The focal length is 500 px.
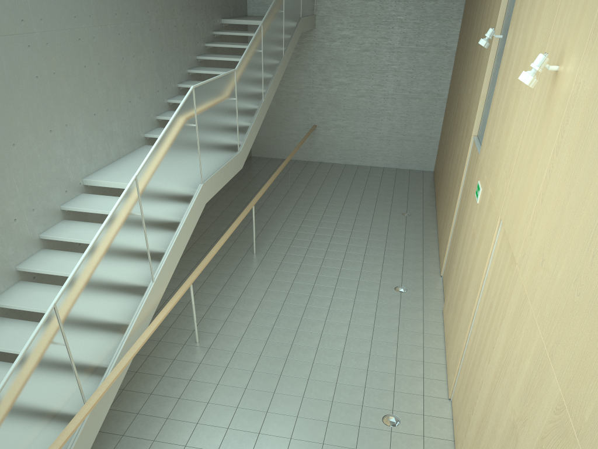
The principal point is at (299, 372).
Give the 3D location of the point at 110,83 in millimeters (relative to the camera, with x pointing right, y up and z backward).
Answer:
(-2442, 3735, -6412)

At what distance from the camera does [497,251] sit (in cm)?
422

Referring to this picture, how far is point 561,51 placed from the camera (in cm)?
310

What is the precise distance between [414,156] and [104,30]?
815cm

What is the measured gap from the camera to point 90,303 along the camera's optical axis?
156 inches

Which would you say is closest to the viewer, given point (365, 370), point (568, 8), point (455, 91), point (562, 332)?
point (562, 332)

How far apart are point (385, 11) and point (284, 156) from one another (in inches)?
150

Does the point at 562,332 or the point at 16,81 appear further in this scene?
the point at 16,81

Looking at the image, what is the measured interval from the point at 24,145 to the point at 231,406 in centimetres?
342

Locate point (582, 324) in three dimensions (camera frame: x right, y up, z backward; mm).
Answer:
(1260, 218, -2205)

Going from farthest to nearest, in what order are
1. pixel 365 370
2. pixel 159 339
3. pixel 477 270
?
pixel 159 339, pixel 365 370, pixel 477 270

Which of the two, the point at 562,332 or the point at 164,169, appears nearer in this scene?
the point at 562,332

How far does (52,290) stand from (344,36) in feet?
31.5

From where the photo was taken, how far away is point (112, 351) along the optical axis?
4.40 meters

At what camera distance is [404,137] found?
12043 mm

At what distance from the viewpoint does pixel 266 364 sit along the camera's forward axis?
19.2 ft

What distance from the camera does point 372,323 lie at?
6.63 metres

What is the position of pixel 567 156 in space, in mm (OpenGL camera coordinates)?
(1468, 1182, -2715)

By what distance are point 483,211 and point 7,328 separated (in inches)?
191

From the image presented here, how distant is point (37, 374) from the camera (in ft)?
11.3

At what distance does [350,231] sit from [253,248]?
79.0 inches

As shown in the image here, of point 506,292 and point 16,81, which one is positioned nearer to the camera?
point 506,292

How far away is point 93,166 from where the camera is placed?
20.7 feet
